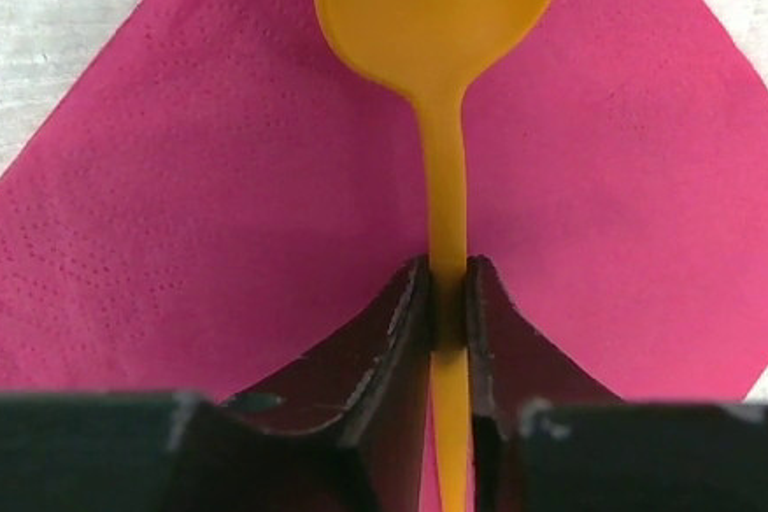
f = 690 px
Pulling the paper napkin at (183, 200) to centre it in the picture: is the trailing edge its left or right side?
left
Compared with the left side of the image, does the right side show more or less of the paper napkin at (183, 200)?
less
